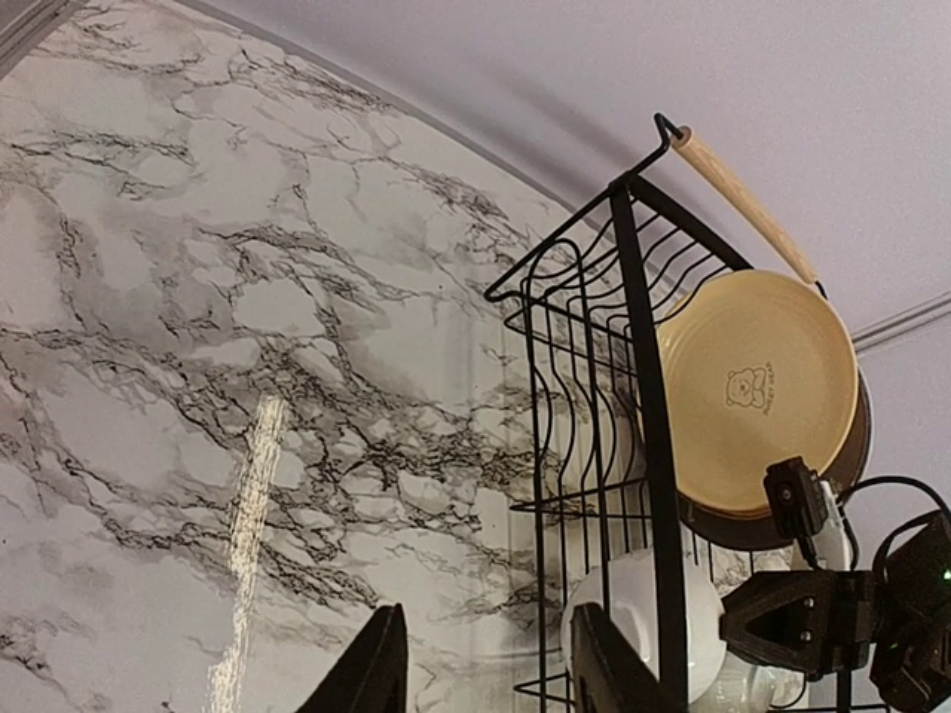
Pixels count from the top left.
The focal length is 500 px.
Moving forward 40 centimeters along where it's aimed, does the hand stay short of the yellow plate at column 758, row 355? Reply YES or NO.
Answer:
NO
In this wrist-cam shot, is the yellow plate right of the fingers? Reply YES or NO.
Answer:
YES
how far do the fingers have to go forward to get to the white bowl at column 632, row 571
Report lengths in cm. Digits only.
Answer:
13.3
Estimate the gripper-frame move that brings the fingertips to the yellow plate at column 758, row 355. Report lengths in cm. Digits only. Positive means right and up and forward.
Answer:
22.0, -5.4, 27.5
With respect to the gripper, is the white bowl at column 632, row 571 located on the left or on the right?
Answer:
right
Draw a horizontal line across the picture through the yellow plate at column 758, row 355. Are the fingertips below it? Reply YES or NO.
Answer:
YES
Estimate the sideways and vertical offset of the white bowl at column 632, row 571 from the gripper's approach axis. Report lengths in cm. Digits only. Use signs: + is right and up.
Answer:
8.4, -13.1
